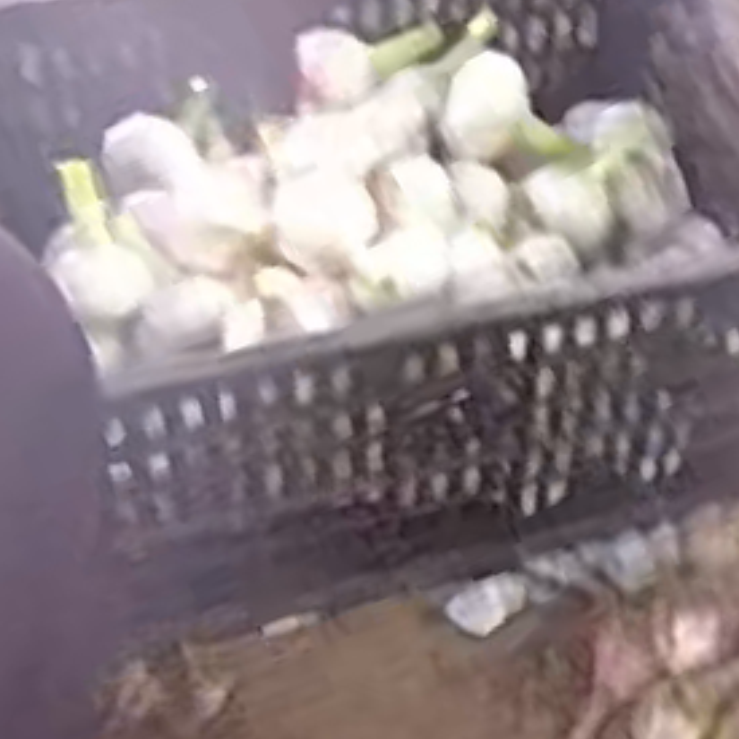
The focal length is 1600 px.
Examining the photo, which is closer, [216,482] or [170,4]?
[216,482]

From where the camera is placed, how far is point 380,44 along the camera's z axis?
94.6 cm

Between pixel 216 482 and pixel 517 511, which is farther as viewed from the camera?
pixel 517 511

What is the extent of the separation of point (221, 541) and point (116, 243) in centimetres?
16.1

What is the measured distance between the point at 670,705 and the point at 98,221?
1.245ft

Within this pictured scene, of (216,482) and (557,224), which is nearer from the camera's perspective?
(216,482)

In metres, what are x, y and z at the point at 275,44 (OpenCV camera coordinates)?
(-0.056, -0.194, 0.962)

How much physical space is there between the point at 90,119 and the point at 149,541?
268 millimetres

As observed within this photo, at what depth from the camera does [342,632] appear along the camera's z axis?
889mm

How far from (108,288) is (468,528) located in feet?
0.777

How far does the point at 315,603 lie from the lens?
891 mm

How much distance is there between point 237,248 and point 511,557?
242 millimetres

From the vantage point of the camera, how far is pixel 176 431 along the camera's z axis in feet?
2.502

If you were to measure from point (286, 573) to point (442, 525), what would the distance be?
3.48 inches

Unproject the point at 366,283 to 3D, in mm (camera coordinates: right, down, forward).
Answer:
(-1, -44, 819)

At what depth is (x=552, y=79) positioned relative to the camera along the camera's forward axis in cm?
104.1

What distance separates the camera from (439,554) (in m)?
0.899

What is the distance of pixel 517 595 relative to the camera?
90.5cm

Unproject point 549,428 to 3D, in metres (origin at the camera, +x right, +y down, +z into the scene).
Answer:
(0.096, 0.031, 0.846)

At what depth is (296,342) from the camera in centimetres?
73.9

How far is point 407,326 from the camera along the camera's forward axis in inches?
29.56
